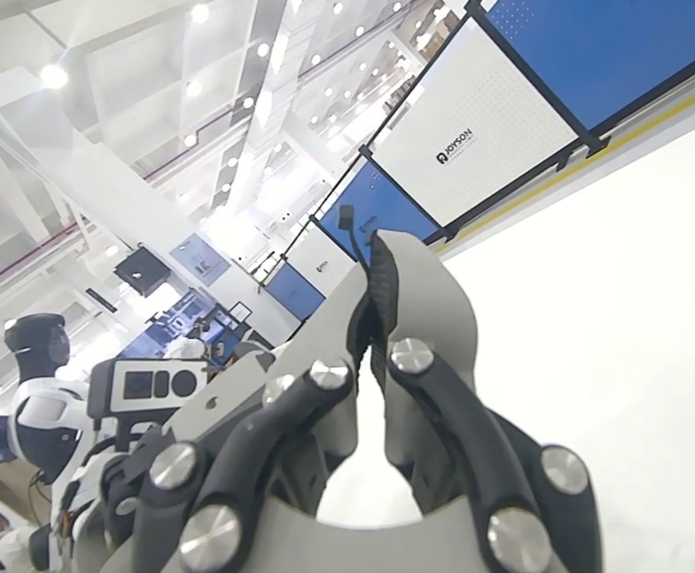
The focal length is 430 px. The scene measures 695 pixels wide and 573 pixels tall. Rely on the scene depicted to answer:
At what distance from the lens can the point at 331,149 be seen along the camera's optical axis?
28.917 ft

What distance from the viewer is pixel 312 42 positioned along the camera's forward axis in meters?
8.303

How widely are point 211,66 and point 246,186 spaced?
7.819ft

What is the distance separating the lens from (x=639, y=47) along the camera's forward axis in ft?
5.670

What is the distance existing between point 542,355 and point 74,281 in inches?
355.81

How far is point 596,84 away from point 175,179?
823.3cm

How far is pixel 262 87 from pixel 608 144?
26.014ft

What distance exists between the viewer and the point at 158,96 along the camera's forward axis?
23.599 feet

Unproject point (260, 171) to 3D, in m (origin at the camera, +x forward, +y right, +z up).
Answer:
(8.858, -1.804, 2.550)

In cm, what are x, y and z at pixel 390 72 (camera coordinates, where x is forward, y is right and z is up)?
(857.8, 104.7, 475.9)

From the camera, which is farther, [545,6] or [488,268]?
[545,6]

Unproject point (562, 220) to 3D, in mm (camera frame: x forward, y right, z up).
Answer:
(444, 256, 78)

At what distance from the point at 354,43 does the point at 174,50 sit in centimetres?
372.8

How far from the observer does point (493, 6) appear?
194.6 cm

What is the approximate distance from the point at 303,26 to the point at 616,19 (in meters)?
7.472

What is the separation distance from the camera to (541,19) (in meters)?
1.871

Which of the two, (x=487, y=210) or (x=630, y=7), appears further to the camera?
(x=487, y=210)

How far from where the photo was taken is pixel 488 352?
38.8 cm

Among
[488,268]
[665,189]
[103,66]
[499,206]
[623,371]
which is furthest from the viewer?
[103,66]

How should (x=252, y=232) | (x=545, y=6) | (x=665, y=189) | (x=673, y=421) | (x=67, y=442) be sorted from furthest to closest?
(x=252, y=232) > (x=545, y=6) > (x=67, y=442) > (x=665, y=189) > (x=673, y=421)

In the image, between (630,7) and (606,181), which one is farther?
(630,7)

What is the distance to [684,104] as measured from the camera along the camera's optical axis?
5.395 feet

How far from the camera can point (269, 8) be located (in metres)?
7.351
